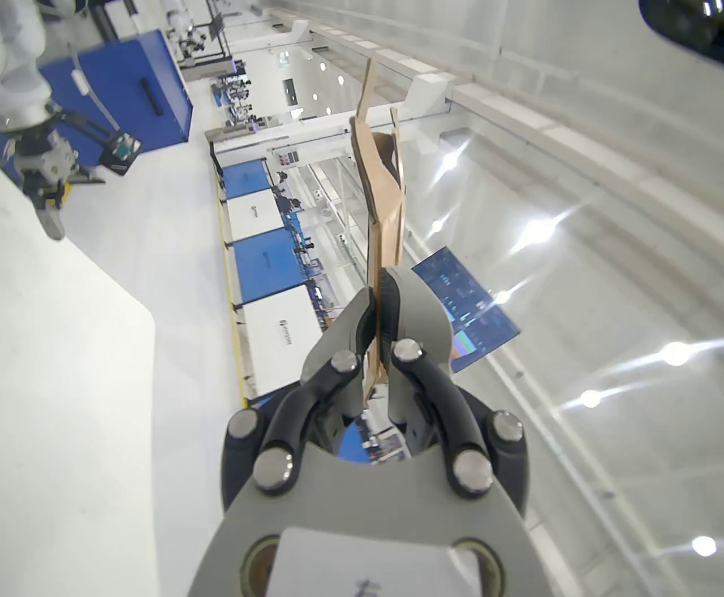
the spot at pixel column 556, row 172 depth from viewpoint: 3.59 meters.
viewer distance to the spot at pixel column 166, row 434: 1.65 meters.
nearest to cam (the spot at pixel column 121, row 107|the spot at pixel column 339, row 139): The spot at pixel column 121, row 107.
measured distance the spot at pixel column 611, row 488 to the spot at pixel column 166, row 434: 5.22 meters.
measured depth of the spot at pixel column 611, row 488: 3.41 meters.
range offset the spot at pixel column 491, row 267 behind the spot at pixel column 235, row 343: 1.03 meters.
